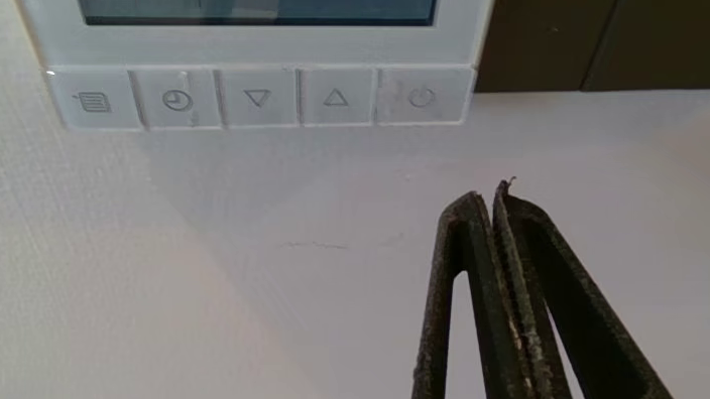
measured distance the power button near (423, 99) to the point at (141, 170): 70 mm
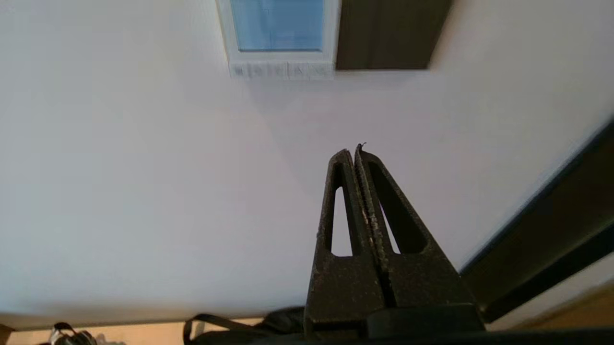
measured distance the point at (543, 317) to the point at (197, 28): 1127 mm
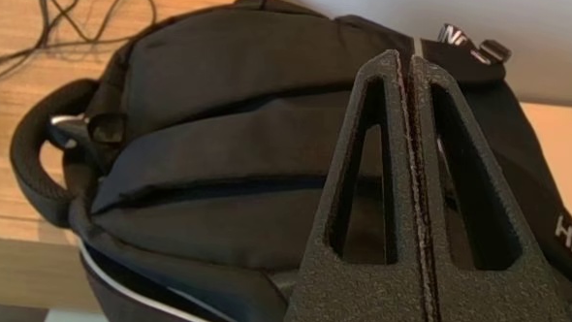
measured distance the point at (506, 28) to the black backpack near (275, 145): 421 mm
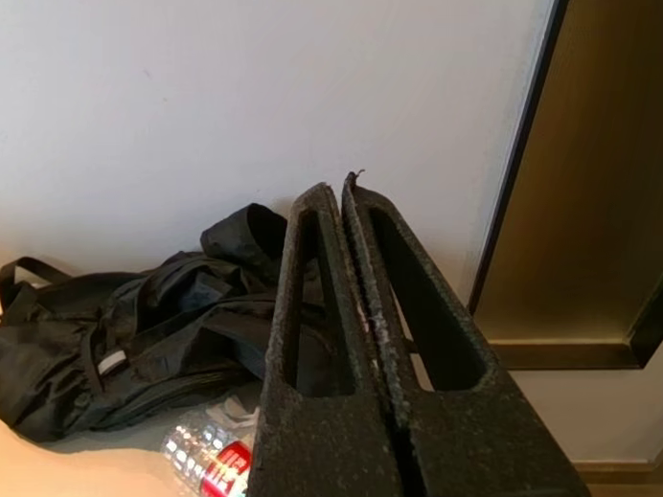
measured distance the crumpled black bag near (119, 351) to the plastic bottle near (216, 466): 154 mm
